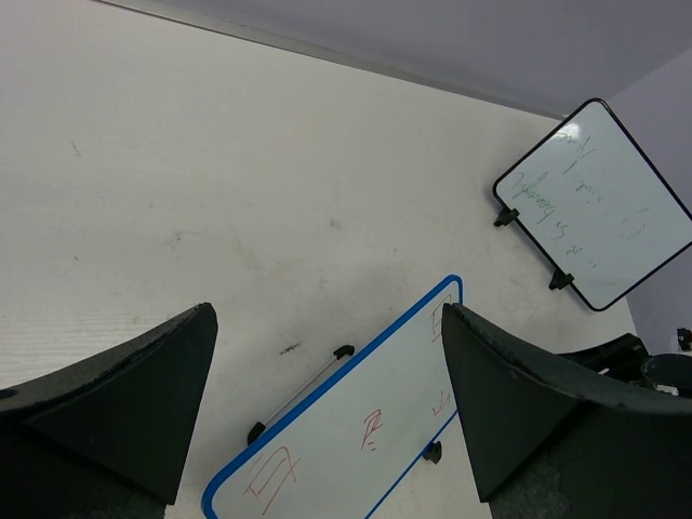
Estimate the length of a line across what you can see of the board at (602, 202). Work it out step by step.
Actual size: about 20.9 cm
Opposite edges: (544, 252), (650, 162)
Apparent size = sqrt((650 - 544)^2 + (252 - 162)^2) = 139 px
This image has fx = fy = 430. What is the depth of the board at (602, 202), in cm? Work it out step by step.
Distance from the camera = focal length * actual size / apparent size = 430 * 20.9 / 139 = 64.7 cm
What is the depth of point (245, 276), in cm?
47.3
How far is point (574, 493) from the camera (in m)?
0.066
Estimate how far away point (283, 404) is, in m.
0.447
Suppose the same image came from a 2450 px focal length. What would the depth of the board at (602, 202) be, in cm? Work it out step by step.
Distance from the camera = focal length * actual size / apparent size = 2450 * 20.9 / 139 = 368.4 cm
